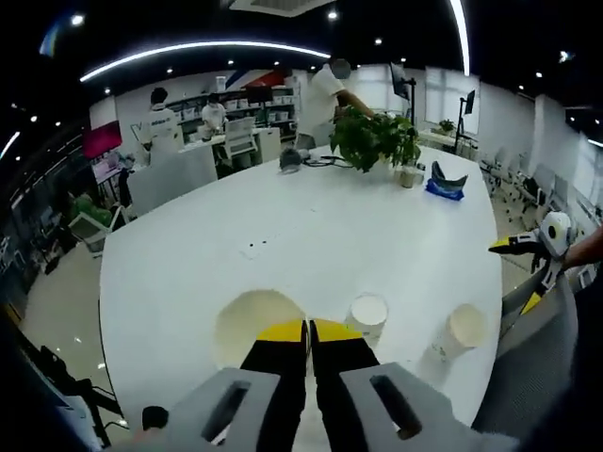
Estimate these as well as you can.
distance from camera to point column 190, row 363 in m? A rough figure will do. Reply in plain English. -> Measured from the camera, point column 190, row 363 is 0.23 m away.
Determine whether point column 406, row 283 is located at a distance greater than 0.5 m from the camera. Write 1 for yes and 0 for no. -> 0
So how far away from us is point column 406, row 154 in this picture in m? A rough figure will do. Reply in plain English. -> In camera coordinates, point column 406, row 154 has a depth of 0.69 m.
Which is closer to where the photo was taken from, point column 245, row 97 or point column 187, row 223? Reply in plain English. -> Between point column 245, row 97 and point column 187, row 223, the one closer to the camera is point column 187, row 223.
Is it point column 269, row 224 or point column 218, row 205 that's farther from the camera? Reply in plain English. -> Of the two, point column 269, row 224 and point column 218, row 205, the farther is point column 218, row 205.
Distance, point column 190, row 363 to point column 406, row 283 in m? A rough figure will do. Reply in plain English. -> The distance of point column 190, row 363 from point column 406, row 283 is about 0.44 m.
